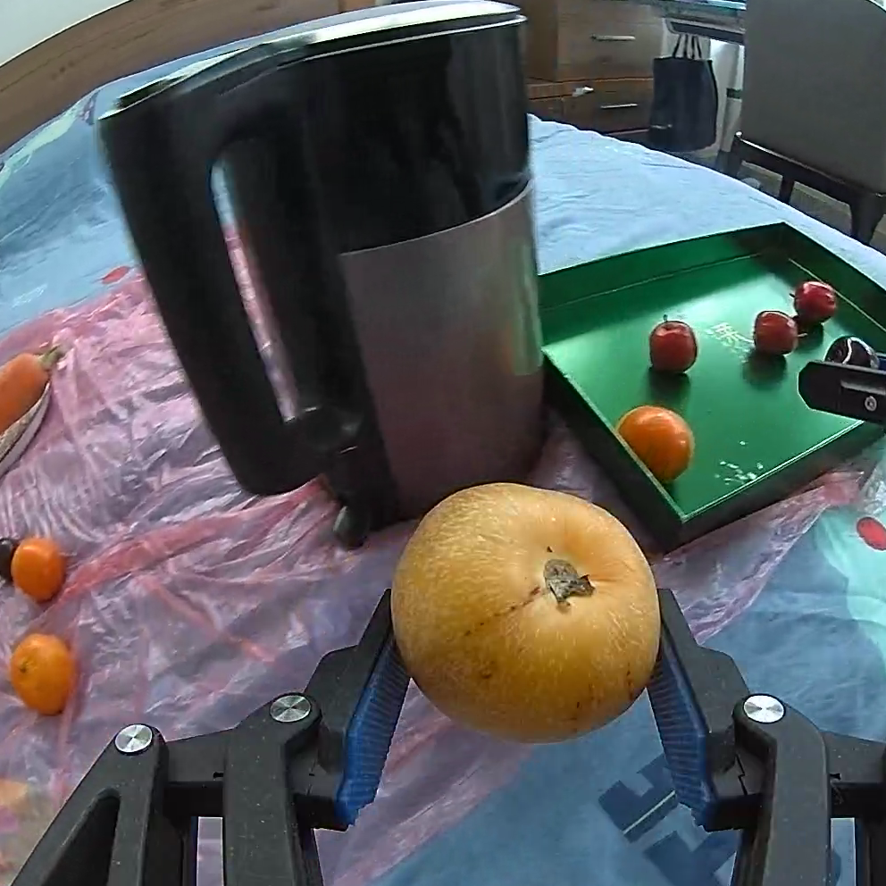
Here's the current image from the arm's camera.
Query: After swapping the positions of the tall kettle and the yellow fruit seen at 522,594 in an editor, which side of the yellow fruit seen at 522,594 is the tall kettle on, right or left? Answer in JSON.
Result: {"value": "right"}
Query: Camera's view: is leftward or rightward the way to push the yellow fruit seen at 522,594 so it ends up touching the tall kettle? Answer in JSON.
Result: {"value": "leftward"}
